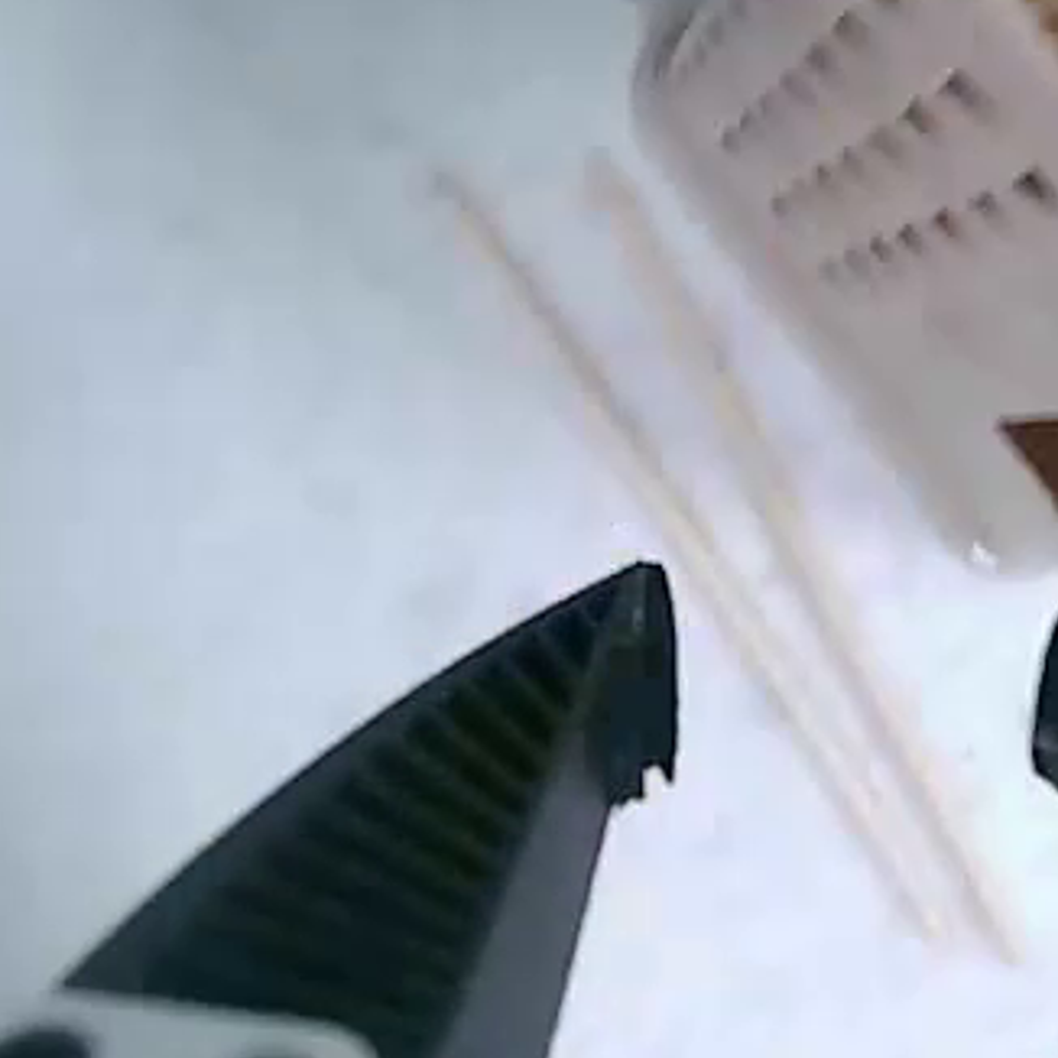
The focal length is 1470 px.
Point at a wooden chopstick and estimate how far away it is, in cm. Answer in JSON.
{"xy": [767, 660], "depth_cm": 32.9}
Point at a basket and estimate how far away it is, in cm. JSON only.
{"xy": [978, 222], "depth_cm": 22.1}
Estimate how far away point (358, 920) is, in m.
0.089
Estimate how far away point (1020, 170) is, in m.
0.197
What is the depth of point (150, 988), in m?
0.082
